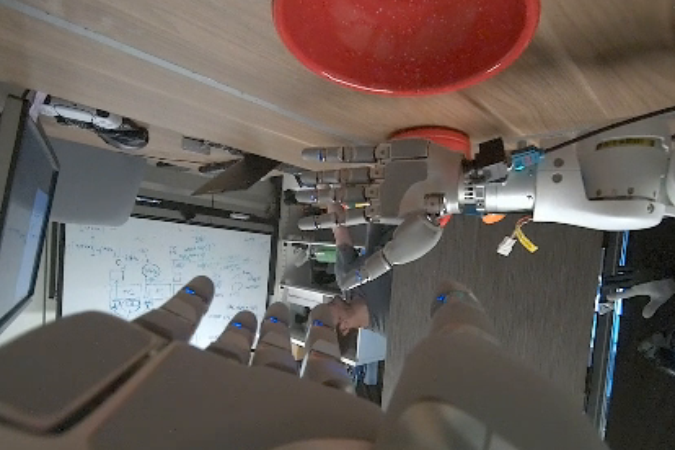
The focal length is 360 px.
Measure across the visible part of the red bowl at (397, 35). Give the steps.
True span: about 15.9 cm
Opposite edges: (281, 36), (530, 36)
Apparent span = 530 - 281 = 249 px
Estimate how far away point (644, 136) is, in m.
0.299
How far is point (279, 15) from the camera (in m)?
0.223
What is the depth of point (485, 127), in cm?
52.3
